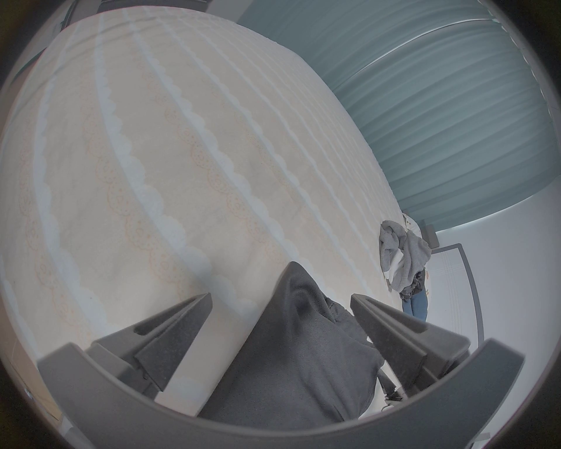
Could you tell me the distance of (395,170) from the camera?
114.5 cm

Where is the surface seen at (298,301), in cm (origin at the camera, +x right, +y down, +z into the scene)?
(1.9, 7.4, 13.6)

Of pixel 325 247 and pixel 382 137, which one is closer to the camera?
pixel 325 247

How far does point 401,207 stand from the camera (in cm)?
128.7

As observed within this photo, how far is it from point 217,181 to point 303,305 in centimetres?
14.2

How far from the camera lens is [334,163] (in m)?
0.31

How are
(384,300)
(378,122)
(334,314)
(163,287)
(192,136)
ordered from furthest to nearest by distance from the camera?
1. (378,122)
2. (384,300)
3. (334,314)
4. (192,136)
5. (163,287)

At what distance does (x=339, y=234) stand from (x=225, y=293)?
7.54 inches

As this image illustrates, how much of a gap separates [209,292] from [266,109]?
0.861ft

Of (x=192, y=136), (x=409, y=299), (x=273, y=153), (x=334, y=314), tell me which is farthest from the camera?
(x=409, y=299)

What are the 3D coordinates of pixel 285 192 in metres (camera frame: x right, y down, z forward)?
(0.007, -0.038, 0.181)

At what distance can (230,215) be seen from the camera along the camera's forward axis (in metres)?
0.13

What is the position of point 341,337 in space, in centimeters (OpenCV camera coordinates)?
(7.1, 12.9, 14.1)

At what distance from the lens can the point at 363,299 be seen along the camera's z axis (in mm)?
77

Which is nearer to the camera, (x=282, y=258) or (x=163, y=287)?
(x=163, y=287)

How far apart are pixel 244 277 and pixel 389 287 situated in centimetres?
43.5

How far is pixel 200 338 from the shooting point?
3.31 inches

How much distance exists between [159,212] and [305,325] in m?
0.15

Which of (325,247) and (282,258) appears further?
(325,247)

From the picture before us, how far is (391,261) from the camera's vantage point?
36.0 cm

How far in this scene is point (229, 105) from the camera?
0.533 feet

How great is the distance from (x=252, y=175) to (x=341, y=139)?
0.41 meters

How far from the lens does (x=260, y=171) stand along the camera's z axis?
6.50 inches
